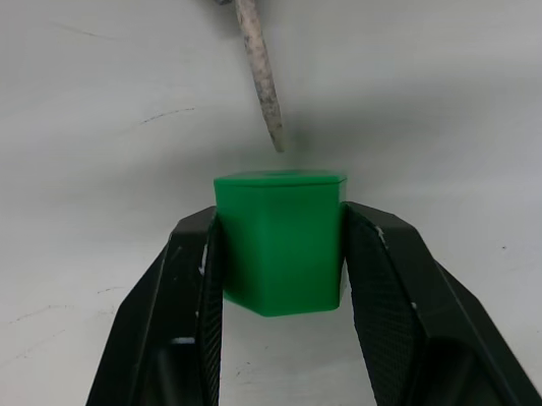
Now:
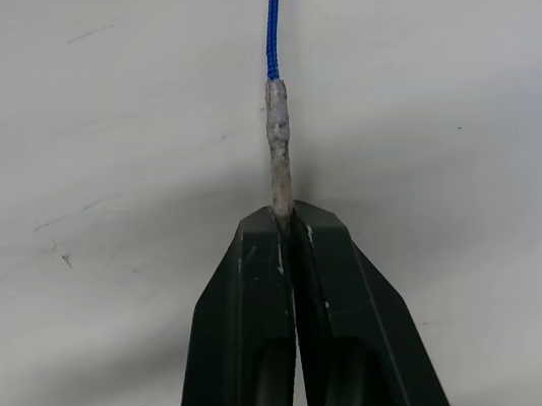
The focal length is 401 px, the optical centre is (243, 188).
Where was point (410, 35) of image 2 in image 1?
[481, 148]
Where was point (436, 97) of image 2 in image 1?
[494, 214]
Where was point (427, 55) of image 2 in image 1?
[494, 171]
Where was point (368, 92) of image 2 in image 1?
[427, 203]
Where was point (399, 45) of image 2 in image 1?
[467, 158]
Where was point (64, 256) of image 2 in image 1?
hidden
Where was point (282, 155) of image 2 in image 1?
moved
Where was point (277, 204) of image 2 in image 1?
moved
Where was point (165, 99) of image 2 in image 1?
hidden
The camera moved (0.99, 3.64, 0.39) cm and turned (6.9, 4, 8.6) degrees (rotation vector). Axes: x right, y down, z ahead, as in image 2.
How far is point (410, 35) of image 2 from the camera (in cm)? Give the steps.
Match in image 1: (481, 148)
Lens distortion: small
With the camera's turn undone = (481, 148) rotated by (-6.9, -4, -8.6) degrees = (438, 165)
Shift in y = 165 - 35 = 130 px
Pixels from centre = 165 - 188 = -23 px
Depth = (focal length * move down - pixels from centre * move ahead) / shift = (401 * 3.64 - (-23) * 0.39) / 130 = (1459.64 - (-8.97)) / 130 = 1468.61 / 130 = 11.3 cm
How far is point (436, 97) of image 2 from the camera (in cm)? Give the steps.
Match in image 1: (494, 214)
Lens distortion: small
With the camera's turn undone = (494, 214) rotated by (-6.9, -4, -8.6) degrees = (463, 226)
Shift in y = 226 - 97 = 129 px
Pixels from centre = 226 - 188 = 38 px
Depth = (focal length * move down - pixels from centre * move ahead) / shift = (401 * 3.64 - 38 * 0.39) / 129 = (1459.64 - 14.82) / 129 = 1444.82 / 129 = 11.2 cm
